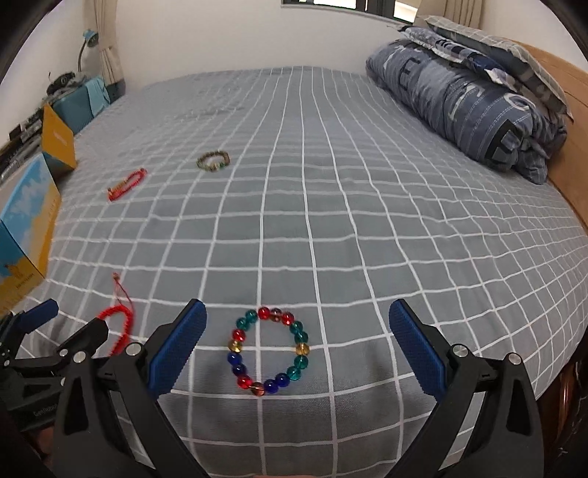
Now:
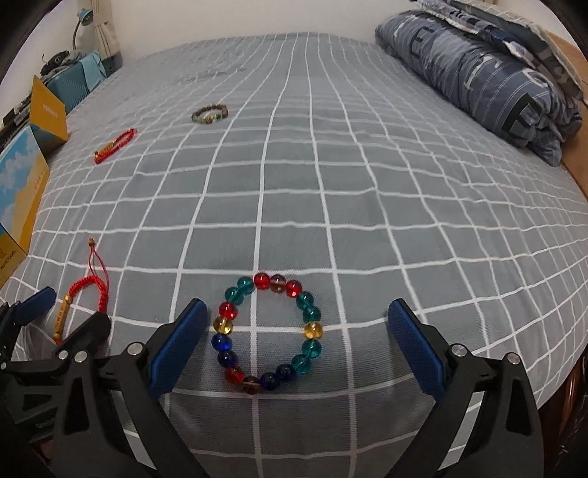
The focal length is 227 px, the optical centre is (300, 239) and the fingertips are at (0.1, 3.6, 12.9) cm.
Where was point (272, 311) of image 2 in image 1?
[271, 336]
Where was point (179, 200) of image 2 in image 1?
[193, 245]
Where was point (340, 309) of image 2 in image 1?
[322, 334]
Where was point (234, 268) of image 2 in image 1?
[242, 303]
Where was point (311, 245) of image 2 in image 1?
[301, 285]
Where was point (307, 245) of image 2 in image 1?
[298, 285]
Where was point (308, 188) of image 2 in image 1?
[299, 236]
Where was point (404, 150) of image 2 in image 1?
[383, 195]
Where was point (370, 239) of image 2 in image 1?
[349, 279]
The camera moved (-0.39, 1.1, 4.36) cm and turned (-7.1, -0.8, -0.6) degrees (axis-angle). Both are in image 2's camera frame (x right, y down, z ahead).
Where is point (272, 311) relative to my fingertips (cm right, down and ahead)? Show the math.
In image 1: (271, 336)
Lens distortion: small
Without the rotation = (271, 336) rotated by (7.1, 0.8, 0.6) degrees = (275, 304)
Disparity in y = 304 − 311 = -7 px, too small to triangulate
Estimated depth ≈ 12.0 cm
Right of the camera ≈ -1.6 cm
Down from the camera ≈ 4.0 cm
From the fingertips = (right, down, depth) − fingertips = (-1.6, 4.0, 12.0) − (0.1, 3.6, 12.9) = (-1.7, 0.4, -0.9) cm
If I closed now, would that point be between the fingertips? yes
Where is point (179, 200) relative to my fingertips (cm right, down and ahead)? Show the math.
In image 1: (193, 245)
Lens distortion: too large to triangulate
Estimated depth ≈ 16.7 cm
Right of the camera ≈ -10.0 cm
Down from the camera ≈ -3.3 cm
From the fingertips = (right, down, depth) − fingertips = (-10.0, -3.3, 16.7) − (0.1, 3.6, 12.9) = (-10.1, -6.9, 3.8) cm
If I closed now, would that point be between the fingertips? no
